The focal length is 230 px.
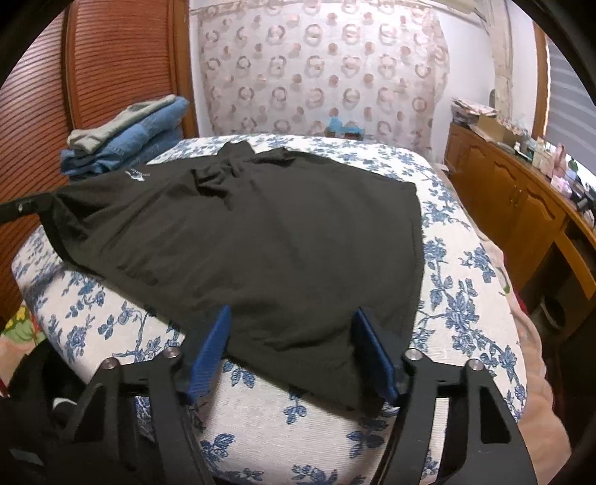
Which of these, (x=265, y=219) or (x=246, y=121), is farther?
(x=246, y=121)

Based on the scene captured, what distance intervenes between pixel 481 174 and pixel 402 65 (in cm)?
110.3

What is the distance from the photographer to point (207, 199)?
0.236 metres

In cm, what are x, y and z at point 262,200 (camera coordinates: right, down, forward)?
(-3.0, -4.6, 22.3)

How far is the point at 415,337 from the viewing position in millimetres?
117

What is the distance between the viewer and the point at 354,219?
0.204 metres

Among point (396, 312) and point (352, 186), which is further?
point (352, 186)

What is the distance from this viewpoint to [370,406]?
0.292 ft

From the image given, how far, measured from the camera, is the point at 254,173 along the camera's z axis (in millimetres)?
269

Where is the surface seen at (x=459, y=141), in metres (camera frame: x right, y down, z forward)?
(1.416, -0.891, 1.407)

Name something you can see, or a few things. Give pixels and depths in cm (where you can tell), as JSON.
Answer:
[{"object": "blue-flowered bed", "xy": [466, 299], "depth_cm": 13.3}, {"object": "black pants", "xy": [261, 239], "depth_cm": 18.4}, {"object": "wooden headboard", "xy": [112, 63]}]

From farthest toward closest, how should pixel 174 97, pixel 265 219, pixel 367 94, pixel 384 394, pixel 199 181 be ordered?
pixel 367 94 → pixel 174 97 → pixel 199 181 → pixel 265 219 → pixel 384 394

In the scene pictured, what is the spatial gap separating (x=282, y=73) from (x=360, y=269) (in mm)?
2123

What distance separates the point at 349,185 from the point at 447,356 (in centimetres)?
20.6

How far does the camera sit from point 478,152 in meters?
1.144

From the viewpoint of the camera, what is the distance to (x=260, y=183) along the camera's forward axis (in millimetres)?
247

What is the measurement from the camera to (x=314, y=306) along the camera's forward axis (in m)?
0.137

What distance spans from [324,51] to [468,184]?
159.6 centimetres
